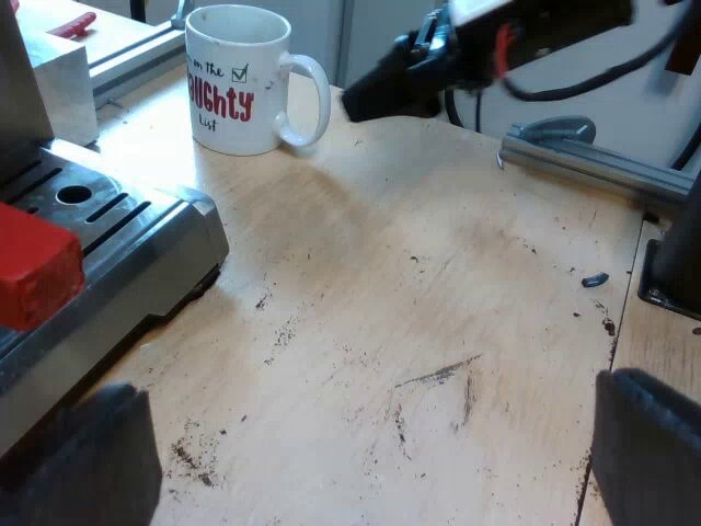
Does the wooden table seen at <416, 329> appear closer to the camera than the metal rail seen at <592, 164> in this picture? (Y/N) Y
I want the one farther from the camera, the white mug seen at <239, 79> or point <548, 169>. Farther: point <548, 169>
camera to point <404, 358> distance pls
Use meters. Close to 0.402 m.
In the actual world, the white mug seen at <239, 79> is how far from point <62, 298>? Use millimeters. Somewhere around 389 mm.
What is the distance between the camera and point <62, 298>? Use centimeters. Around 15.3 cm.
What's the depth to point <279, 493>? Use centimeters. Close to 32.3 cm.
